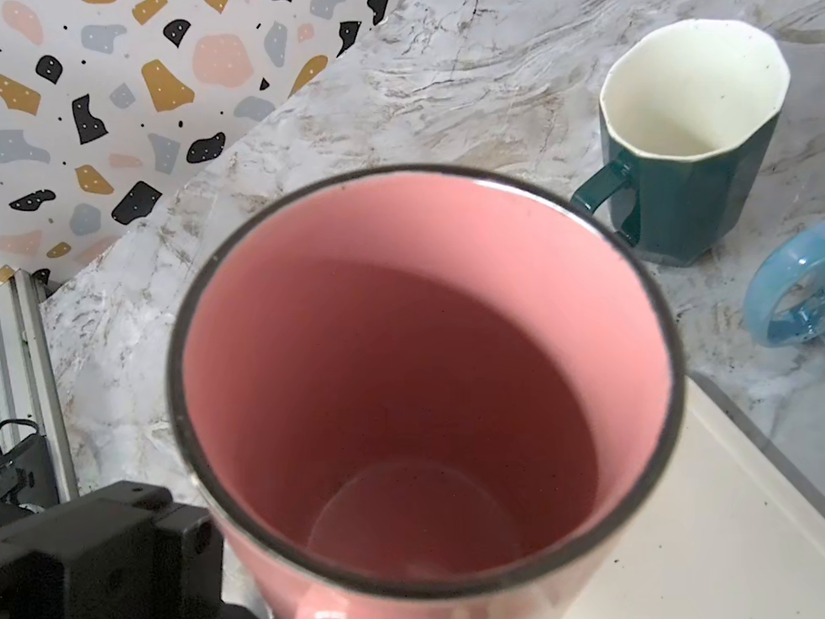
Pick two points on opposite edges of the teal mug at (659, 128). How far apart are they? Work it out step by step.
True size: about 8.2 cm
Edges: (600, 108), (760, 163)
Size in pixels = sqrt((760 - 600)^2 + (163 - 108)^2) = 169 px
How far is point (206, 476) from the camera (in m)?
0.08
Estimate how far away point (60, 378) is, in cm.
55.5
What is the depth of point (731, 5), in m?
0.42
